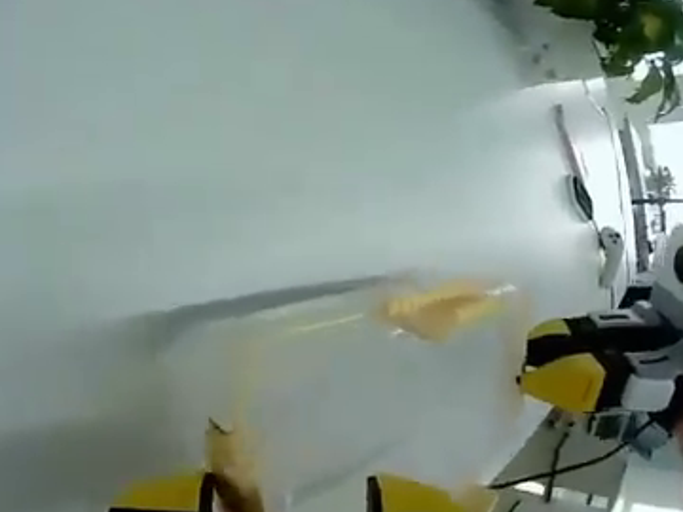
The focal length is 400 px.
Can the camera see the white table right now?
yes

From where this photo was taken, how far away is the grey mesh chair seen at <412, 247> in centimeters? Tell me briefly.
There isn't a grey mesh chair in this view.

